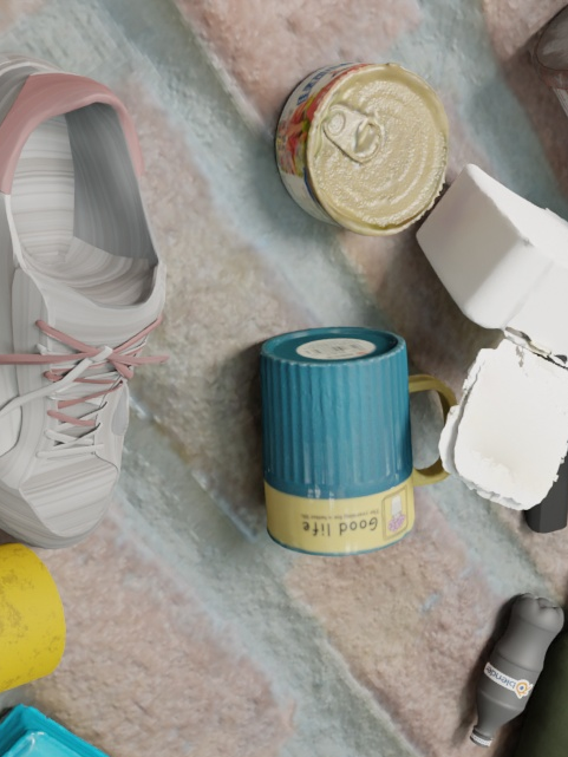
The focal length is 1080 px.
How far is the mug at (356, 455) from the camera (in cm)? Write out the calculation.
Edges: (356, 327), (356, 554)
Physical span: about 12.5 cm
Span in the image = 554 - 327 = 227 px
Distance from the camera = focal length * physical span / span in the image = 1080 * 12.5 / 227 = 59.5 cm
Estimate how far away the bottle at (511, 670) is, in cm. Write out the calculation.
Edges: (545, 598), (475, 744)
Physical span: about 11.2 cm
Span in the image = sqrt((545 - 475)^2 + (744 - 598)^2) = 162 px
Distance from the camera = focal length * physical span / span in the image = 1080 * 11.2 / 162 = 74.7 cm
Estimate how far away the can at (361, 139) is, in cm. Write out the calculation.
Edges: (274, 146), (448, 146)
Physical span: about 9.1 cm
Span in the image = 448 - 274 = 174 px
Distance from the camera = focal length * physical span / span in the image = 1080 * 9.1 / 174 = 56.5 cm
